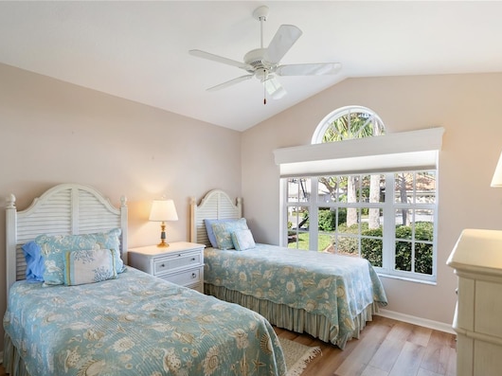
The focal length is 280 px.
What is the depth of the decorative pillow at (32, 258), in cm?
223.6
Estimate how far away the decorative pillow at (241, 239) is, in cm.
360.5
